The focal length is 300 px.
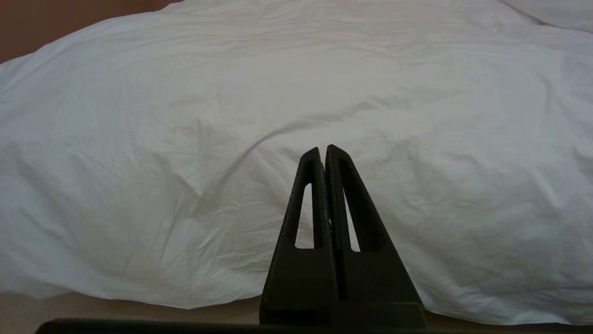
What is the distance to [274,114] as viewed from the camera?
431mm

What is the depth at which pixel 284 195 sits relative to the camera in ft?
1.40

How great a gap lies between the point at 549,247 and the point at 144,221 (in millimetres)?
603

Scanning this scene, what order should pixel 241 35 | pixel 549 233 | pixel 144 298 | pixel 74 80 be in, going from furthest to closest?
pixel 241 35 > pixel 144 298 > pixel 74 80 > pixel 549 233

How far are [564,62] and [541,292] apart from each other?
15.36 inches

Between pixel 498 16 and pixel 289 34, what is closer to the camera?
pixel 289 34

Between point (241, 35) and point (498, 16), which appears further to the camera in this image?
point (498, 16)

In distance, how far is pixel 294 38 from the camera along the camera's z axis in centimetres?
59.6

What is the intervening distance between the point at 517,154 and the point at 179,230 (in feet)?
1.68

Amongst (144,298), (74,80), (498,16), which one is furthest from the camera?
(498,16)

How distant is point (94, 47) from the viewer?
0.55 metres

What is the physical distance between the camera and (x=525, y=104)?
461 millimetres

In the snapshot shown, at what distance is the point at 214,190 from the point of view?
443 mm

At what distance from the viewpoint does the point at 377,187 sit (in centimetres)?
43.1

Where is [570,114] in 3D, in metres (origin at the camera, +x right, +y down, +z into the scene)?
(0.409, -0.082, 0.450)

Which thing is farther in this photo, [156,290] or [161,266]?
[156,290]

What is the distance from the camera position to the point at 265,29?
27.32 inches

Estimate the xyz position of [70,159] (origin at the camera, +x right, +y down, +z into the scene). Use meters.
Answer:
(-0.343, -0.015, 0.457)

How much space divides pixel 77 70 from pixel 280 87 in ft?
1.15

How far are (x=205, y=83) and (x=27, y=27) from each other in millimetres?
1476

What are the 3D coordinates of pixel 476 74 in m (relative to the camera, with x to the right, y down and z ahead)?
(0.293, -0.154, 0.491)

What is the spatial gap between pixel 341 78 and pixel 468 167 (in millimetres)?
225

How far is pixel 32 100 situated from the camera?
1.600ft
